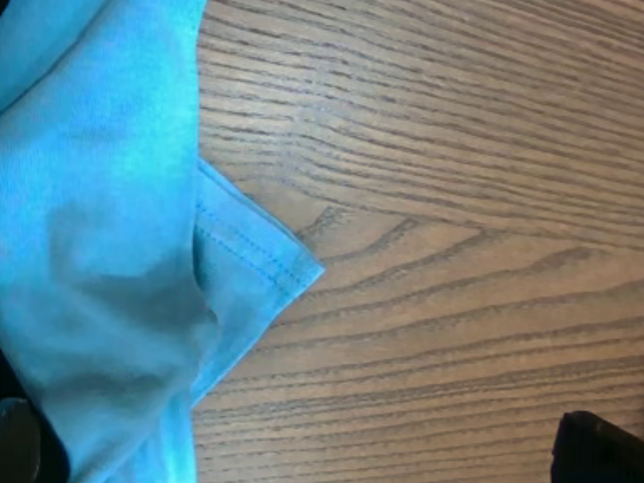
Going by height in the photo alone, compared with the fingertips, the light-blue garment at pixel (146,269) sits higher.
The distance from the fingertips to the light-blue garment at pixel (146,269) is 0.085 metres.
